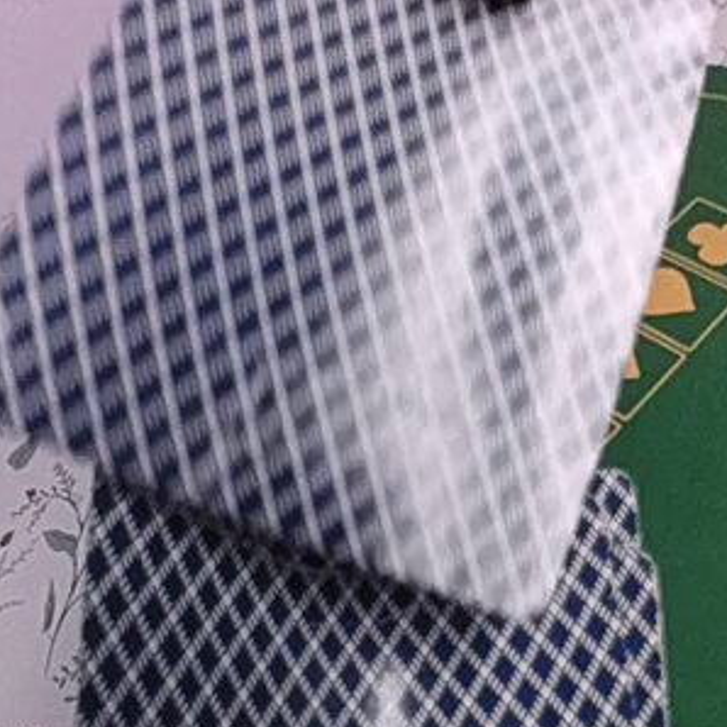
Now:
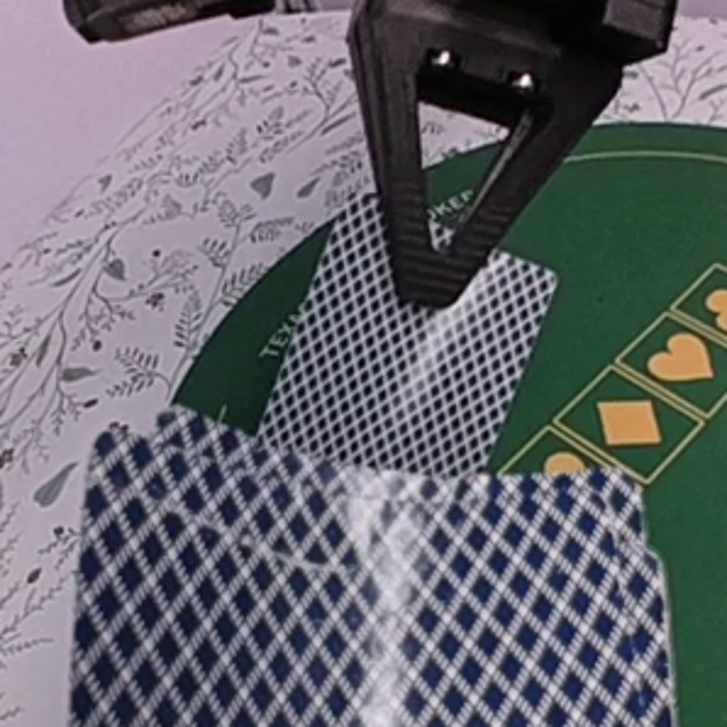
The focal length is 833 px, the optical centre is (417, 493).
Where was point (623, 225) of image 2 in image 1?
hidden
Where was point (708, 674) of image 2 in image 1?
[693, 618]
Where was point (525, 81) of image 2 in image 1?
moved
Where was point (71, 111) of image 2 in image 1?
[49, 80]
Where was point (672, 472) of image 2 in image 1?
[652, 406]
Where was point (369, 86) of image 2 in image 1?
moved
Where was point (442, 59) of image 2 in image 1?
moved
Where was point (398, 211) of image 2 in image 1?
moved
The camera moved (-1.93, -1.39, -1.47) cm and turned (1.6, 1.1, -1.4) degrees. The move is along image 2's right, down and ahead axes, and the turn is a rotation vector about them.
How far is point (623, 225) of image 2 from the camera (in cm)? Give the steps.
Match in image 1: hidden, so can't triangulate
Estimated depth ≈ 43.8 cm
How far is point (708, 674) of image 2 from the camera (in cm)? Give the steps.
Match in image 1: (693, 618)
Lens distortion: too large to triangulate
Estimated depth ≈ 29.5 cm
